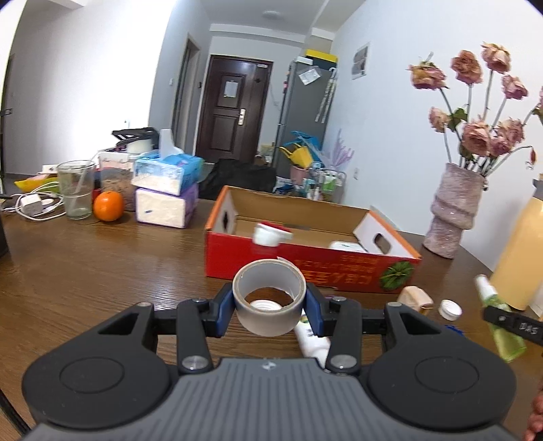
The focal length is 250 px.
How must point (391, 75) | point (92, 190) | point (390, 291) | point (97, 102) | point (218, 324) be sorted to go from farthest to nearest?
point (97, 102)
point (391, 75)
point (92, 190)
point (390, 291)
point (218, 324)

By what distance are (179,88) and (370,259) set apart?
12.368 feet

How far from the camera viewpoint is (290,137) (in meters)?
2.86

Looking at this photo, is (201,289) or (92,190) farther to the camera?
(92,190)

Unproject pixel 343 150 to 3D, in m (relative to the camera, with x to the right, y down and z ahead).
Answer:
(0.673, -0.695, 2.207)

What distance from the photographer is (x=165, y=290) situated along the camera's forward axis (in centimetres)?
29.4

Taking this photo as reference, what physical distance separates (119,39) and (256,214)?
9.484 feet

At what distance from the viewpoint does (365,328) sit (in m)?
0.09

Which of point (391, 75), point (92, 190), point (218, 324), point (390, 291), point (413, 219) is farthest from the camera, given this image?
point (391, 75)

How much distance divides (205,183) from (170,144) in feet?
4.20

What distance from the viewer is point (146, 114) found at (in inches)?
88.35

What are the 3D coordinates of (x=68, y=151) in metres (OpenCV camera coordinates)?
(-2.460, -0.912, 2.252)

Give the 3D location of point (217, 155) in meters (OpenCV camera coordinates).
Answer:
(-0.989, -1.328, 4.559)

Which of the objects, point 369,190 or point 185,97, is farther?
point 185,97

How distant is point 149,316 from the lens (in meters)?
0.08

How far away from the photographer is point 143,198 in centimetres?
42.3

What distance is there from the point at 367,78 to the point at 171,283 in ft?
7.09

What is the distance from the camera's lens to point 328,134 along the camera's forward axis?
2.72 m

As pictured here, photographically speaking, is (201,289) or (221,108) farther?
(221,108)

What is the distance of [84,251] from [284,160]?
9.246ft

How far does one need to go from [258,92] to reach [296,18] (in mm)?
1618

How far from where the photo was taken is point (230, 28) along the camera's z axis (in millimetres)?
3402

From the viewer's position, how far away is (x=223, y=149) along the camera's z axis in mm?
4519
